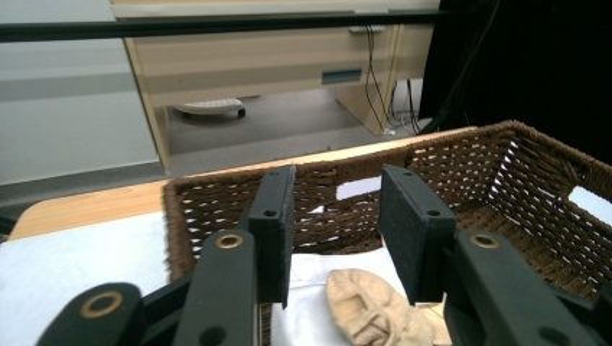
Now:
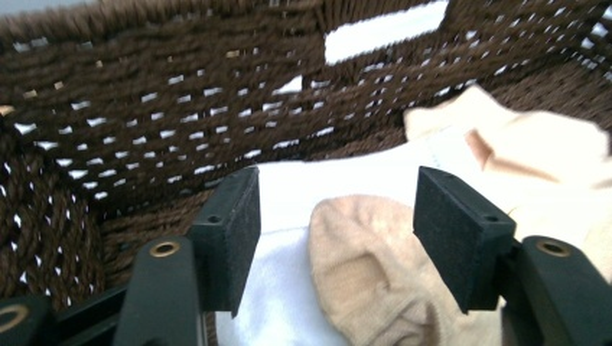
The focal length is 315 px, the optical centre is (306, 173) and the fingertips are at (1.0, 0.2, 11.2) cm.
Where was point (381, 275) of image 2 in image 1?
[363, 306]
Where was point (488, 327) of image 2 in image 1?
[424, 340]
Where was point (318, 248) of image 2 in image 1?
[331, 291]
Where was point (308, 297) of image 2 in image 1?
[324, 321]
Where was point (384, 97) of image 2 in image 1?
[368, 220]
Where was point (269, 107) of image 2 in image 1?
[304, 220]
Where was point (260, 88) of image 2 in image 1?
[302, 210]
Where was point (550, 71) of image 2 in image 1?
[472, 210]
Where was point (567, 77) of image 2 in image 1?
[482, 215]
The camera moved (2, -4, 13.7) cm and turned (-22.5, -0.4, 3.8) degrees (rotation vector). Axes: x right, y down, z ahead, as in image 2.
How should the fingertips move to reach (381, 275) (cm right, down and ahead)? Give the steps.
In image 1: (363, 306)
Lens distortion: small
With the camera's turn undone = (363, 306) rotated by (22.5, 0.4, -3.8) degrees = (365, 172)
Parallax in y = 172 - 275 = -103 px
Pixels from centre = 172 - 173 = -1 px
Depth = (focal length · move down - pixels from centre · move ahead) / parallax = (315 · (-4) - (-1) · 13.7) / (-103) = (-1260 - (-13.7)) / (-103) = -1246.3 / (-103) = 12.1 cm
Right of the camera = (x - centre x) · depth / focal length = (381 - 306) · 12.1 / 315 = 2.9 cm
Down from the camera = (y - centre y) · depth / focal length = (275 - 173) · 12.1 / 315 = 3.9 cm
From the fingertips = (right, down, depth) - fingertips = (2.9, 3.9, 12.1) - (1.0, 0.2, 11.2) = (1.9, 3.7, 0.9) cm
Between the fingers? no
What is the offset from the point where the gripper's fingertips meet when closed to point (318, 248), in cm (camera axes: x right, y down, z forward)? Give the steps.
In image 1: (331, 291)
Lens distortion: small
With the camera's turn undone = (331, 291) rotated by (22.5, 0.4, -3.8) degrees = (335, 160)
Parallax in y = 160 - 248 = -88 px
Pixels from centre = 160 - 173 = -13 px
Depth = (focal length · move down - pixels from centre · move ahead) / parallax = (315 · (-4) - (-13) · 13.7) / (-88) = (-1260 - (-178.1)) / (-88) = -1081.9 / (-88) = 12.3 cm
Right of the camera = (x - centre x) · depth / focal length = (318 - 306) · 12.3 / 315 = 0.5 cm
Down from the camera = (y - centre y) · depth / focal length = (248 - 173) · 12.3 / 315 = 2.9 cm
From the fingertips = (right, down, depth) - fingertips = (0.5, 2.9, 12.3) - (1.0, 0.2, 11.2) = (-0.5, 2.7, 1.1) cm
Between the fingers? no
